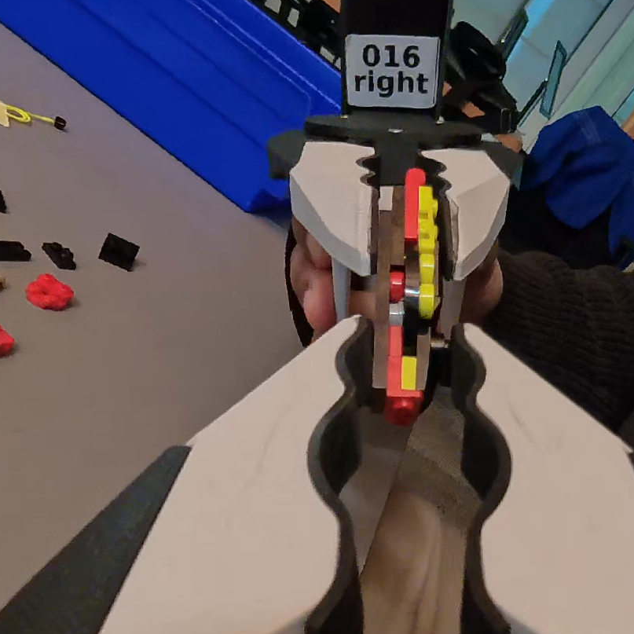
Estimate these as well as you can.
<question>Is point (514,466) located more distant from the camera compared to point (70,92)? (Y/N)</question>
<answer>N</answer>
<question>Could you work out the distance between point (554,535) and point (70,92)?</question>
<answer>about 51.8 cm</answer>
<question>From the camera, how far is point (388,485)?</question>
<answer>about 31.5 cm</answer>
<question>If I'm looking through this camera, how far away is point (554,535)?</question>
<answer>about 7.3 cm</answer>
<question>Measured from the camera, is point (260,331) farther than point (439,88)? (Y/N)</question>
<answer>Y</answer>
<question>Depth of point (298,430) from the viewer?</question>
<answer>about 9.8 cm</answer>
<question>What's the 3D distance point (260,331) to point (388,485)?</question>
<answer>about 12.1 cm</answer>
